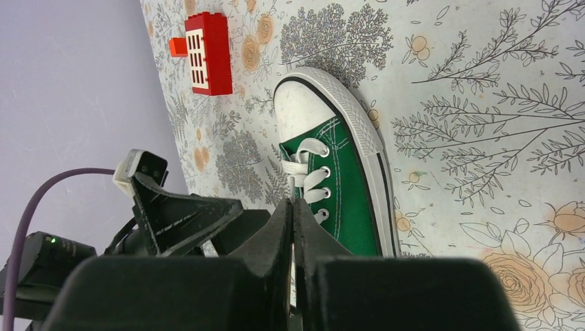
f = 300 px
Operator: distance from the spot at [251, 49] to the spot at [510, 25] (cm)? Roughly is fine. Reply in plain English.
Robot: The 3D distance between the spot at [251, 49] and the spot at [510, 25] comes to 26cm.
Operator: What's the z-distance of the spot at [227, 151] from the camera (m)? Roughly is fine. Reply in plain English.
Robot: The depth of the spot at [227, 151] is 0.46m.
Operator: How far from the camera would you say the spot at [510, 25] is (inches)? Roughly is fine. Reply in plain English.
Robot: The spot at [510, 25] is at a depth of 6in.
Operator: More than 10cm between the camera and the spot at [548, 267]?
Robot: Yep.
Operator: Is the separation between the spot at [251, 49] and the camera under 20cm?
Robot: Nope.
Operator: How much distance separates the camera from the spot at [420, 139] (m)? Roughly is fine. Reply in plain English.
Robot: Looking through the camera, the spot at [420, 139] is about 0.21m away.
